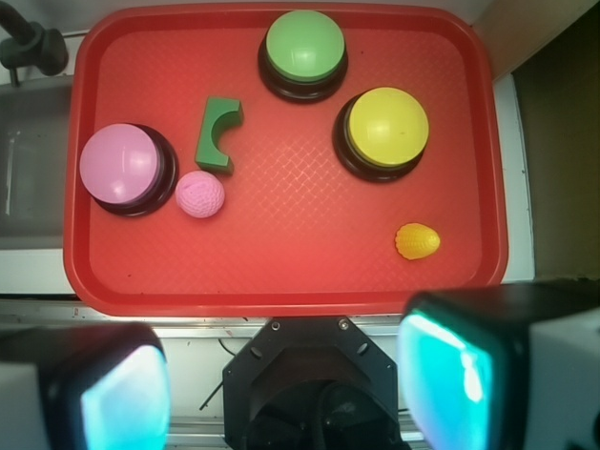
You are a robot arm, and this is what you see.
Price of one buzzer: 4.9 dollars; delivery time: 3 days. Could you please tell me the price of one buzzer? One buzzer costs 4.9 dollars.
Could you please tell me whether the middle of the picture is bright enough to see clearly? Yes, it's well lit.
Distance, the red plastic tray at x=282, y=283 to the surface at x=521, y=106 in inches? 12.4 in
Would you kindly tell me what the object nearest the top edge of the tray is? A green dome button.
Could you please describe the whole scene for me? A red tray holds three dome-shaped buttons on dark bases, along with a green block with a curved cutout, a textured pink ball and a small ridged yellow object. Dark gripper parts with glowing blue-green surfaces are at the bottom of the view. Part of a grey basin shows on the left.
